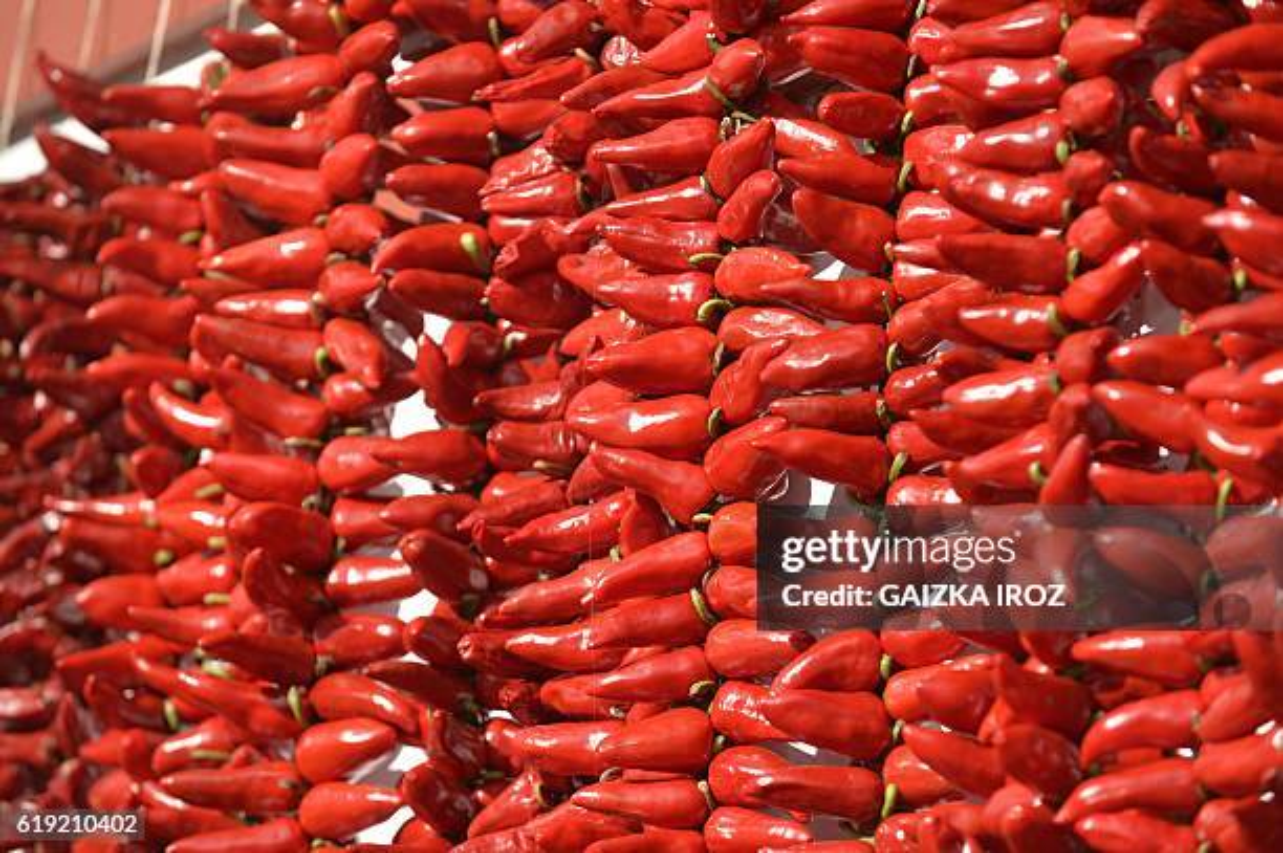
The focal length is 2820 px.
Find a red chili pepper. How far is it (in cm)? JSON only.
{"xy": [219, 698], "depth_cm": 160.2}
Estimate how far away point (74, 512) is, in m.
1.743
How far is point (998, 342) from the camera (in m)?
1.355
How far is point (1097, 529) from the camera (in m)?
1.313
